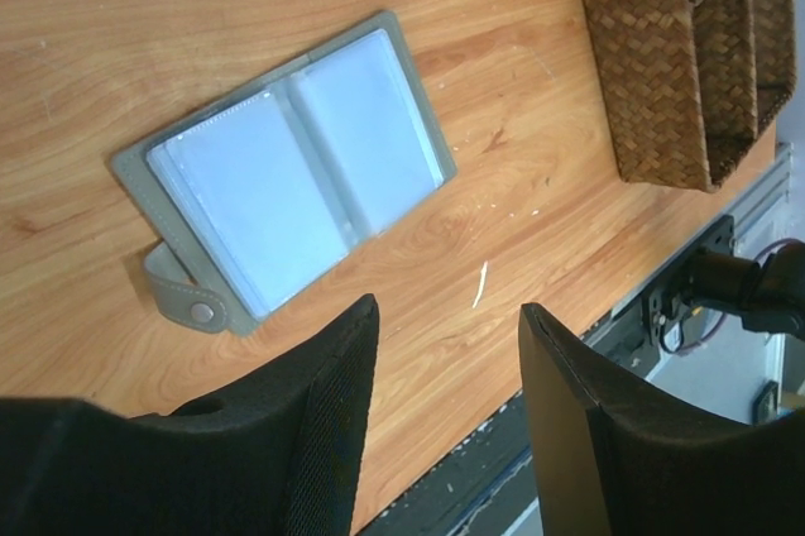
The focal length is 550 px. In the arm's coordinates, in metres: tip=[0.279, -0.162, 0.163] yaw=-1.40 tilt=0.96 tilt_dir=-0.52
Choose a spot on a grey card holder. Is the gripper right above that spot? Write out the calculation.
Grey card holder: at (287, 172)
Spot straight below the gripper: (244, 229)
Offset right in the picture ≈ 0.022 m
Offset up in the picture ≈ 0.027 m
Picture right, in the arm's axes = (cos(yaw), sin(yaw)) = (cos(-1.40), sin(-1.40)) = (0.170, -0.985)
Picture up, in the arm's axes = (-sin(yaw), cos(yaw)) = (0.985, 0.170)
Move = offset right × picture right + offset up × picture up = 0.022 × (0.170, -0.985) + 0.027 × (0.985, 0.170) = (0.030, -0.017) m
Goal = tip + move = (0.279, -0.162) + (0.030, -0.017) = (0.309, -0.179) m
Distance to move = √(0.030² + (-0.017)²) = 0.034 m
Lined up (within 0.02 m)? 0.034 ≥ 0.02, so no
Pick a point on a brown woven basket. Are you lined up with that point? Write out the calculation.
Brown woven basket: at (689, 14)
Spot straight below the gripper: (244, 229)
Offset right in the picture ≈ 0.267 m
Offset up in the picture ≈ 0.124 m
Picture right, in the arm's axes = (cos(yaw), sin(yaw)) = (cos(-1.40), sin(-1.40)) = (0.170, -0.985)
Picture up, in the arm's axes = (-sin(yaw), cos(yaw)) = (0.985, 0.170)
Move = offset right × picture right + offset up × picture up = 0.267 × (0.170, -0.985) + 0.124 × (0.985, 0.170) = (0.168, -0.242) m
Goal = tip + move = (0.279, -0.162) + (0.168, -0.242) = (0.447, -0.404) m
Distance to move = √(0.168² + (-0.242)²) = 0.295 m
Lined up (within 0.02 m)? 0.295 ≥ 0.02, so no
